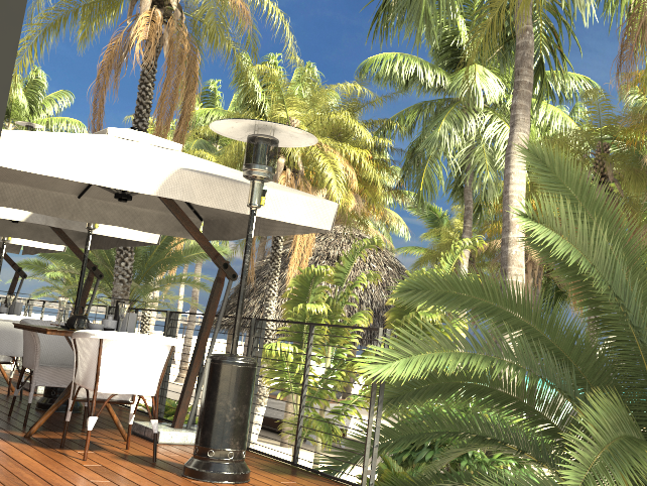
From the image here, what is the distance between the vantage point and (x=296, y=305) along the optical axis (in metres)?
15.4

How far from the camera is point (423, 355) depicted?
226 inches

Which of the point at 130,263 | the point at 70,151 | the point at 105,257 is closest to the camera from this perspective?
the point at 70,151

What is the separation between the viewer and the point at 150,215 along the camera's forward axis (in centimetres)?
833

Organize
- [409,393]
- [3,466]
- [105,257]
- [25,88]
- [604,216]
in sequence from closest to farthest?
[3,466]
[604,216]
[409,393]
[105,257]
[25,88]

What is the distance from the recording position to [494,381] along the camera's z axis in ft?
24.0

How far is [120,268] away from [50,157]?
15180 millimetres

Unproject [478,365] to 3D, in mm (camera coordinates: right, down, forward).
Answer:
(991, 782, 5734)

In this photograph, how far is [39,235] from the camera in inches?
439

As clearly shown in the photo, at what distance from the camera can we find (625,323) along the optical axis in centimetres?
646

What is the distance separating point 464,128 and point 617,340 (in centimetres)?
2248

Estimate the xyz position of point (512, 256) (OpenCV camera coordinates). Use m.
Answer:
(2.89, 0.21, 13.55)

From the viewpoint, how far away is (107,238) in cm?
1092

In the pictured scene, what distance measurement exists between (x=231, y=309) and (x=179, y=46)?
861 centimetres

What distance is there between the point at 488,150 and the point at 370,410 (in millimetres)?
24739

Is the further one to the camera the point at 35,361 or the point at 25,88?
the point at 25,88

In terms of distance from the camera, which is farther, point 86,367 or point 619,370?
point 619,370

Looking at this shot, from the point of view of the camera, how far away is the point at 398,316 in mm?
13743

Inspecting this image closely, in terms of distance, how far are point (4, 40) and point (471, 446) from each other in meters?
5.40

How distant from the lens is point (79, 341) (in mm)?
5985

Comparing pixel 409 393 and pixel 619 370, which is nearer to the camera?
pixel 619 370

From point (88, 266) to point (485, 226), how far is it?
3066 cm

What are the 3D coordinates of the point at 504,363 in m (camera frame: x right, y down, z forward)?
(1.19, 0.79, 5.88)
